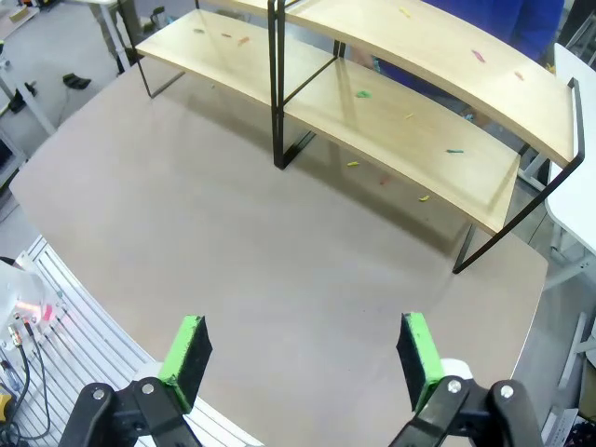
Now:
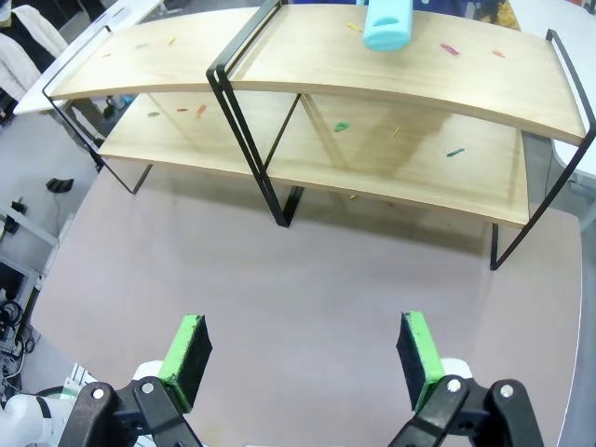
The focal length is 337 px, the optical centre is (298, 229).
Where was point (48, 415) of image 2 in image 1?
out of view
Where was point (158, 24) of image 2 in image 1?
out of view
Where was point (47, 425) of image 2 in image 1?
out of view
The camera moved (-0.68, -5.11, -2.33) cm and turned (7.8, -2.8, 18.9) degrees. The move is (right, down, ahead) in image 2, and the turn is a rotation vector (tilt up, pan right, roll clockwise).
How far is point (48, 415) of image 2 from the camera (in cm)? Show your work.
Match in image 1: out of view, so can't triangulate
Estimated depth ≈ 50.0 cm
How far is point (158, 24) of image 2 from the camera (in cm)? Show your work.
Match in image 1: out of view, so can't triangulate
Estimated depth ≈ 48.5 cm
